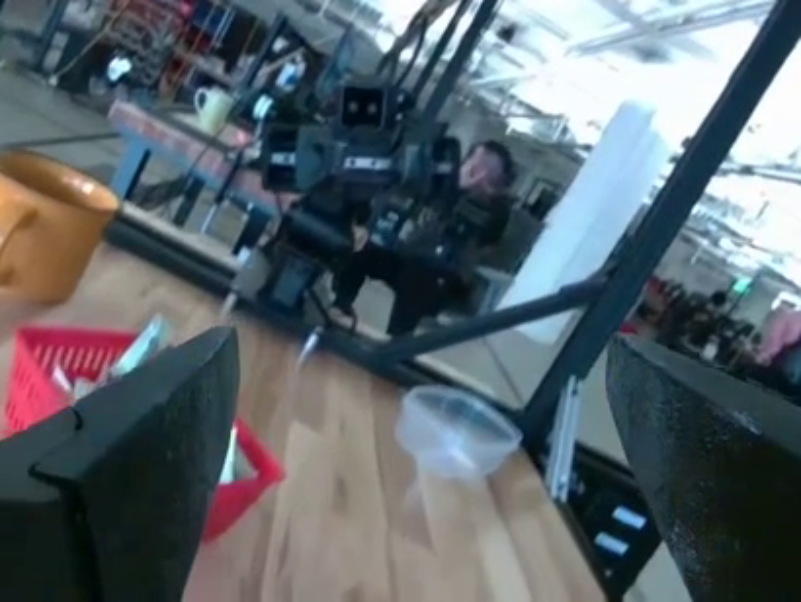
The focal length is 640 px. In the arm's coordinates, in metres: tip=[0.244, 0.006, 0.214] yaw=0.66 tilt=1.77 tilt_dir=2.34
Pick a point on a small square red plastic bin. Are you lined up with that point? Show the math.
Small square red plastic bin: pixel (51, 346)
Spot straight below the gripper: below the picture
Gap right in the picture: about -0.156 m
Gap up in the picture: about 0.272 m
Picture right, in the arm's axes = (cos(yaw), sin(yaw)) = (cos(0.66), sin(0.66)) = (0.790, 0.613)
Picture up, in the arm's axes = (-sin(yaw), cos(yaw)) = (-0.613, 0.790)
Move = gap right * picture right + gap up * picture up = -0.156 * (0.790, 0.613) + 0.272 * (-0.613, 0.790) = (-0.290, 0.119) m
New position = tip + move = (0.244, 0.006) + (-0.290, 0.119) = (-0.046, 0.125) m
Length of the move = sqrt((-0.290)^2 + 0.119^2) = 0.313 m
Lined up (within 0.02 m)? 0.313 >= 0.02, so no
